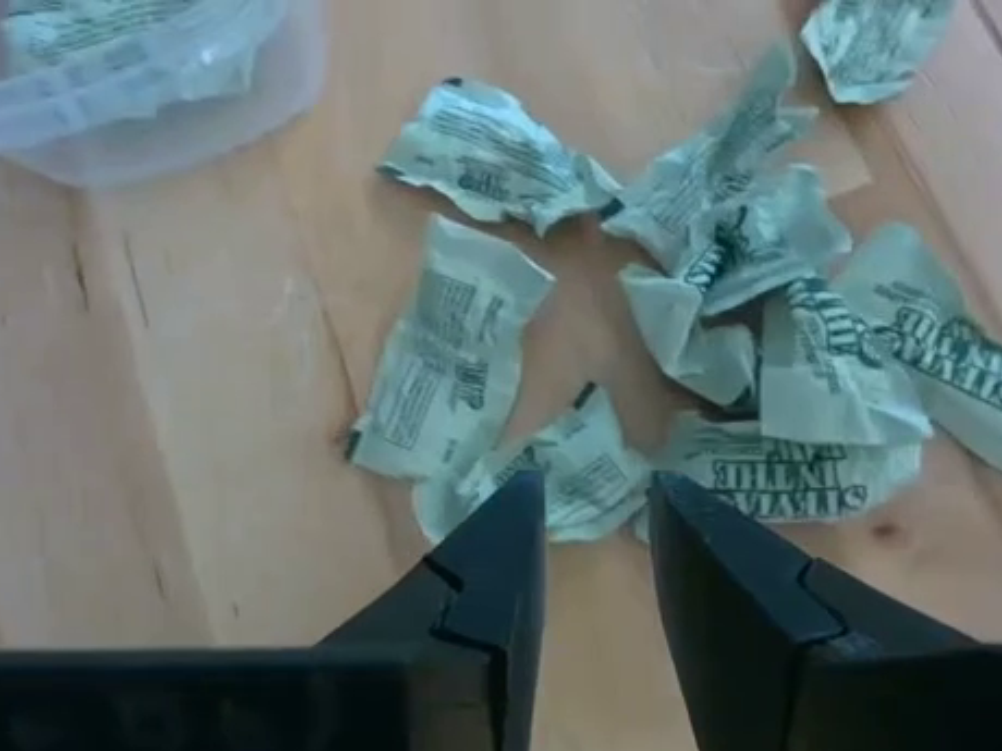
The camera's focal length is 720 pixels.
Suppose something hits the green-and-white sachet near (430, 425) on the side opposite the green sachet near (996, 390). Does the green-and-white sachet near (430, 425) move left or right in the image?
right
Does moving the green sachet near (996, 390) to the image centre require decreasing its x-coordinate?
yes
